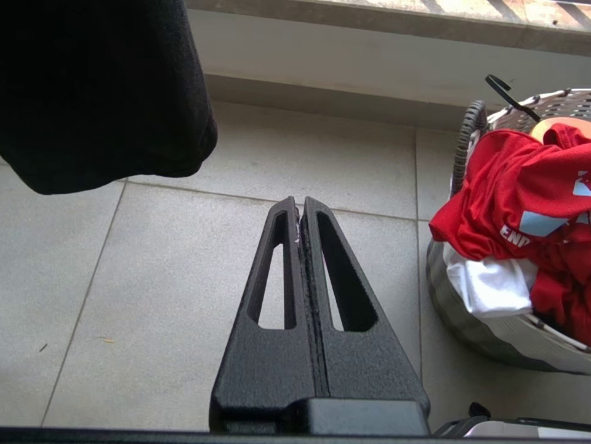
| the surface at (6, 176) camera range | 0.771 metres |
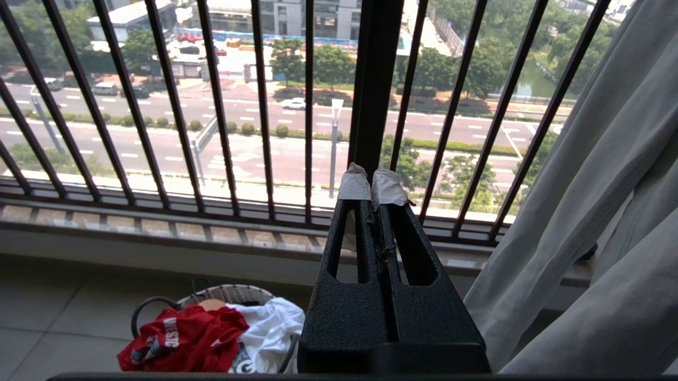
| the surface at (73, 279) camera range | 1.328 metres |
